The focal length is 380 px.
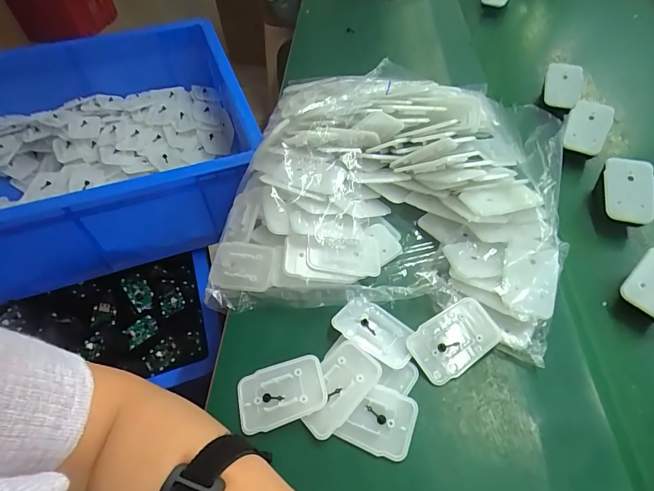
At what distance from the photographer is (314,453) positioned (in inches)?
10.80

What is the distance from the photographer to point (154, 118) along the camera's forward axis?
58.7cm

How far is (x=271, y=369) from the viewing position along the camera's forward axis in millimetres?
304

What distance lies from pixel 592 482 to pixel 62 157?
0.684 m

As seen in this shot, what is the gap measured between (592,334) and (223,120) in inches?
21.78

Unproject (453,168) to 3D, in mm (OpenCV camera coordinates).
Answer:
(125, -75, 377)

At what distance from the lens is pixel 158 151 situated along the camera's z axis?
1.807 ft

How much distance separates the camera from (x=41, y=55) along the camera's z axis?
22.43 inches

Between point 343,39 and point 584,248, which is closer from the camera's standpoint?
point 584,248

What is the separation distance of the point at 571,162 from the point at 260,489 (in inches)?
17.31

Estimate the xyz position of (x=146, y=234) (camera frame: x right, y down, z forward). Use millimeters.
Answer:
(-227, -14, 483)

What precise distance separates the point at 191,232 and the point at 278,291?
0.740 ft

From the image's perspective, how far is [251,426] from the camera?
286 millimetres

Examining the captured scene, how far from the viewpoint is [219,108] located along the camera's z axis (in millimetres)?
619

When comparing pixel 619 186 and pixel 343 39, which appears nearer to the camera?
pixel 619 186

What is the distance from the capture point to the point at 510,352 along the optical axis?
0.300 metres

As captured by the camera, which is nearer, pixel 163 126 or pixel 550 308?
pixel 550 308

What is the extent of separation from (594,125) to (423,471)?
15.49 inches

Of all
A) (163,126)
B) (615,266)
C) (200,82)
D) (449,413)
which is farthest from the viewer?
(200,82)

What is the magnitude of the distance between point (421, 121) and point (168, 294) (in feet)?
1.287

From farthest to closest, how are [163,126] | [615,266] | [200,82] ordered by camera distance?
[200,82] → [163,126] → [615,266]

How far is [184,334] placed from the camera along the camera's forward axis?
51.2 cm

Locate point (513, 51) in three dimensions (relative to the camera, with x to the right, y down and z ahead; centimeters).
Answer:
(34.2, -35.5, 70.0)
